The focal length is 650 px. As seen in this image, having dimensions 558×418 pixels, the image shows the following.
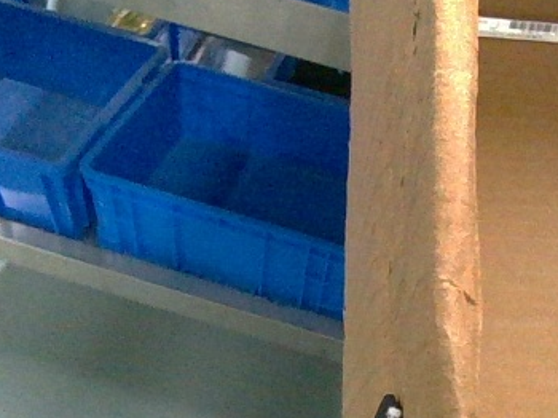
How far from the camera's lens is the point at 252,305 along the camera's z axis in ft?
3.192

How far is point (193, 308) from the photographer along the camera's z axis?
3.211ft

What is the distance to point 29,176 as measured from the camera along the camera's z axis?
0.946m

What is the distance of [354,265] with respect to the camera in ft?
0.644

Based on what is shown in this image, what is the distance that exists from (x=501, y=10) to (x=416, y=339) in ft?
0.927

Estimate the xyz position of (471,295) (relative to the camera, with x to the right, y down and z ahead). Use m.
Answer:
(0.022, 0.010, 0.071)

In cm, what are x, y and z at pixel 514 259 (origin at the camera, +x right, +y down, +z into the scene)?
(10.3, 2.2, 27.3)

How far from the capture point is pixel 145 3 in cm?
69.9

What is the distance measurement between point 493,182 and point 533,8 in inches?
3.76

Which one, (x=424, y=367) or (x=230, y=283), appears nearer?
(x=424, y=367)

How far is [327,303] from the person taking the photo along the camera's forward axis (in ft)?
3.127

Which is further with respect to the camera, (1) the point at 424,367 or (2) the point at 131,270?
(2) the point at 131,270

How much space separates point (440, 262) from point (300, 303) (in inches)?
36.02

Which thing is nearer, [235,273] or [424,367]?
[424,367]

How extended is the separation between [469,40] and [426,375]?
4.3 centimetres

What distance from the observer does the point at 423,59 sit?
89 mm

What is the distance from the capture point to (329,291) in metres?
0.929

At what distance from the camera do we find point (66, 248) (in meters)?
1.001

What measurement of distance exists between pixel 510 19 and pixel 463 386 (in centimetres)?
29.8

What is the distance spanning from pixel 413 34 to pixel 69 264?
96.2cm

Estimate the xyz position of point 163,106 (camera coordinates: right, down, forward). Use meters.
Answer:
(-0.183, -0.164, 1.096)
